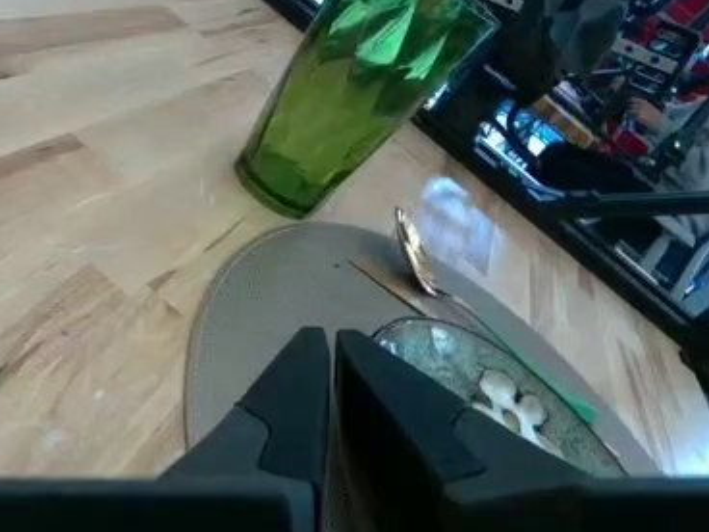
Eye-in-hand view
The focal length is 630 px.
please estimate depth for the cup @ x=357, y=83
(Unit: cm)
33.2
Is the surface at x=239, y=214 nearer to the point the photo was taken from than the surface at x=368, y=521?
Nope.
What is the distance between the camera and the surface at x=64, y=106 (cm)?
31.8
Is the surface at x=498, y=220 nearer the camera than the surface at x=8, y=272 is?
Nope.
